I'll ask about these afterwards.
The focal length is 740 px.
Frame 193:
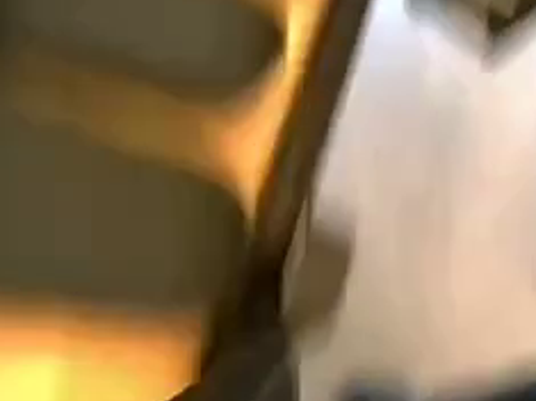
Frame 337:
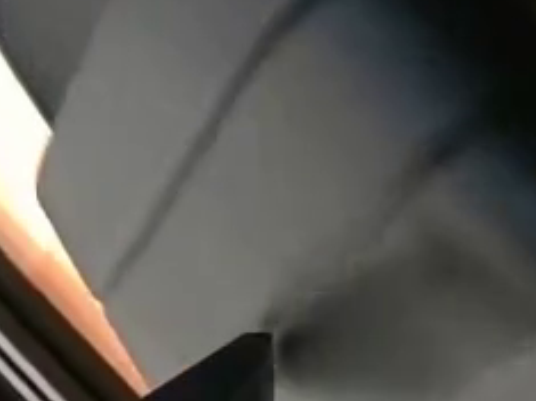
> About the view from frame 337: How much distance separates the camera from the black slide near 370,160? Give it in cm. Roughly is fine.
10 cm
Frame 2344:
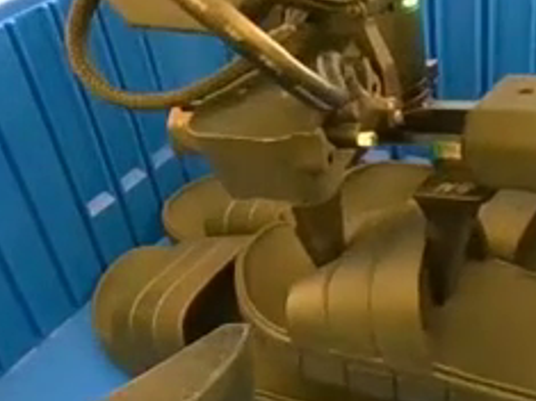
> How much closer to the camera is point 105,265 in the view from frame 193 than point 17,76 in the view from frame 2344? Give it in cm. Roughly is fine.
13 cm
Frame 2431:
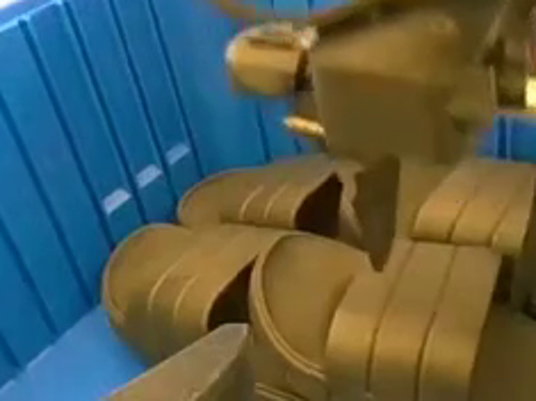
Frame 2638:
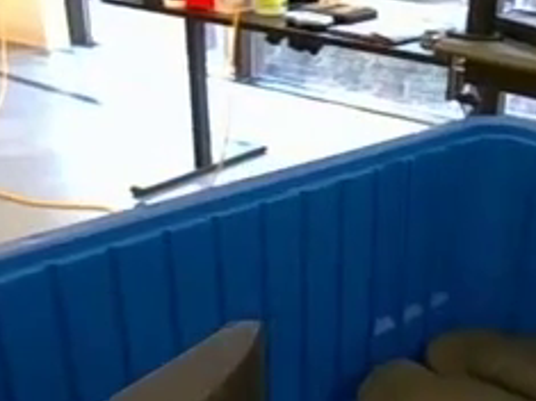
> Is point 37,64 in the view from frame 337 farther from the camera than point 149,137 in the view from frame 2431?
No
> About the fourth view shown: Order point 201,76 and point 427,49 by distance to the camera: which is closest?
Point 427,49
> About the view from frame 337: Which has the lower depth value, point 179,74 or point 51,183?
Point 179,74
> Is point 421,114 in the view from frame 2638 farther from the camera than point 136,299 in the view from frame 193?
Yes
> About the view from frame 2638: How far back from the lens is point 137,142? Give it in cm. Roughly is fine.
376 cm
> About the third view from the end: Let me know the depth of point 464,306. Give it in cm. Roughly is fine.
30 cm
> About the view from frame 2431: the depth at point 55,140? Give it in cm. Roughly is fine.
44 cm
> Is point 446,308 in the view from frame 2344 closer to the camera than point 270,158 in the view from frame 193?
Yes
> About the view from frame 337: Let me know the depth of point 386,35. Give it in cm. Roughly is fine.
10 cm
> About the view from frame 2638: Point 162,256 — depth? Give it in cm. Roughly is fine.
41 cm
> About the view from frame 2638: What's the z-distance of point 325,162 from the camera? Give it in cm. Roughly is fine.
48 cm
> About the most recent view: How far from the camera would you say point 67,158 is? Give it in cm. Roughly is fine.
356 cm
